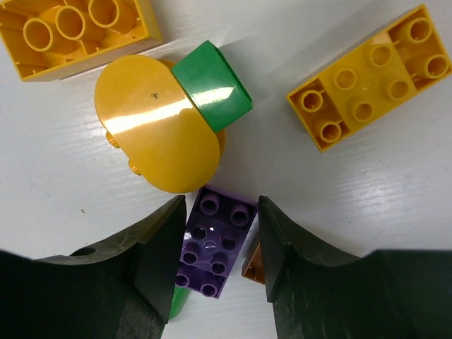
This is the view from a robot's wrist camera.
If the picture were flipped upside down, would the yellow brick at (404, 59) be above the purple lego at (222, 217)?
No.
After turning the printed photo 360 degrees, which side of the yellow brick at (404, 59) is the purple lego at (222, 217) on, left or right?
Left.
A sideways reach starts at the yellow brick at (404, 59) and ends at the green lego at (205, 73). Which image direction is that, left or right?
Left.
